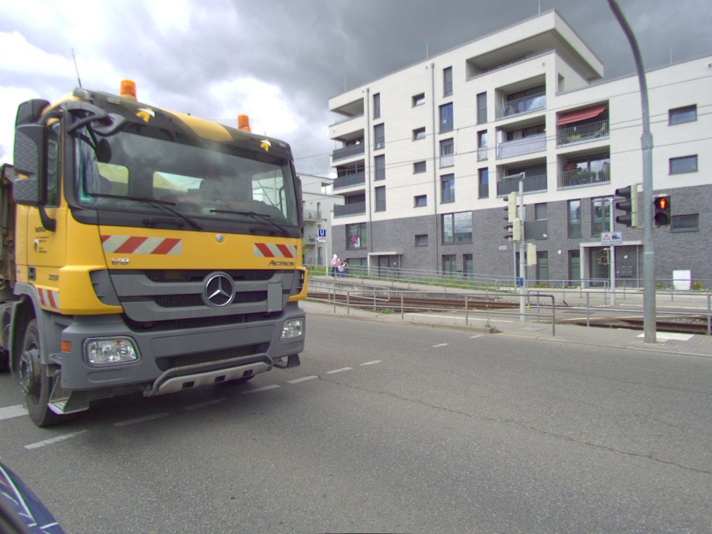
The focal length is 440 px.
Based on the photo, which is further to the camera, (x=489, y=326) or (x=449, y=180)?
(x=449, y=180)

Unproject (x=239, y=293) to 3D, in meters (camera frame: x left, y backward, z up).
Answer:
(1.24, -4.76, -0.28)

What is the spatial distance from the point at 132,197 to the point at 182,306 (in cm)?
220

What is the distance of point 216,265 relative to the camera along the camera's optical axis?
14.7ft

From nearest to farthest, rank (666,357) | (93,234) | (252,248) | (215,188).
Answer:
(93,234), (252,248), (215,188), (666,357)

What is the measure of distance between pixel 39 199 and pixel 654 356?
877 cm

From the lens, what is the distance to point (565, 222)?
30.2 m

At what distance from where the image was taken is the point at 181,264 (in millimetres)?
4206

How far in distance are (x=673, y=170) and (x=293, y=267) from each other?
2913cm

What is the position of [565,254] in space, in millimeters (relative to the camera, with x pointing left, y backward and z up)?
(-14388, -30163, 854)

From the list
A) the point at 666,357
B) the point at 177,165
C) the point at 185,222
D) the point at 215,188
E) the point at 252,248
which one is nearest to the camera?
the point at 185,222

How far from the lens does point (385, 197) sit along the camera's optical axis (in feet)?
135

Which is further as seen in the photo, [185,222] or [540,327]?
[540,327]

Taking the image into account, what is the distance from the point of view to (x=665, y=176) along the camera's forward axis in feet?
85.8

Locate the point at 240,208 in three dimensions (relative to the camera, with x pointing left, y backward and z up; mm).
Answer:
(1255, -4887, 625)

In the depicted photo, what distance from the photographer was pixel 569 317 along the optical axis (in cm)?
1348

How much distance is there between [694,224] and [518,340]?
23.5 meters

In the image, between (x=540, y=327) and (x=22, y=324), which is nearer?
(x=22, y=324)

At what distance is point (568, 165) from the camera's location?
30.9 m

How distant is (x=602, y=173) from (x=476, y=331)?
79.0 ft

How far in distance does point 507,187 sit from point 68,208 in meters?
32.9

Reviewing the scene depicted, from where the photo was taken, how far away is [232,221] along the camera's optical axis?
15.3 feet

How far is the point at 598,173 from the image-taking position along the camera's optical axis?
28.9m
